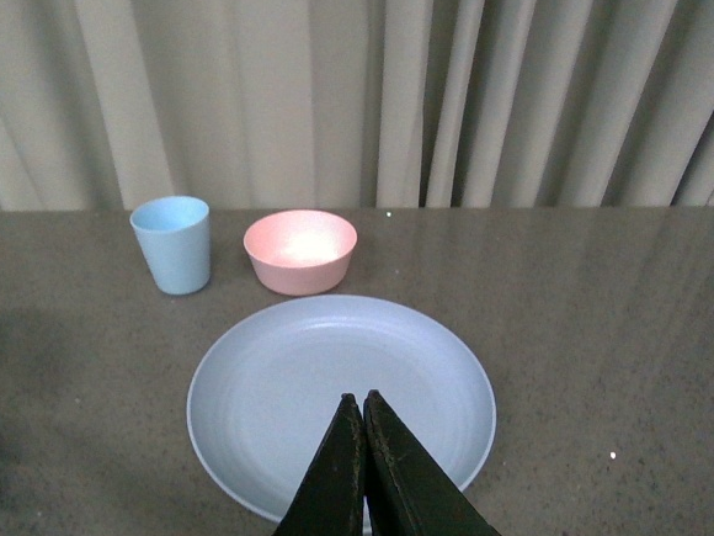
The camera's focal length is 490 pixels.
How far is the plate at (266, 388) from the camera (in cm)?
35.2
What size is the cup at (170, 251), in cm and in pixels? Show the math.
Actual span ≈ 10.1 cm
Opposite edges: (170, 196), (170, 293)
Apparent span = 293 − 196 = 97 px
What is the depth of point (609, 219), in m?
0.637
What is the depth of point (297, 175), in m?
0.632
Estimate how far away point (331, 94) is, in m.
0.583
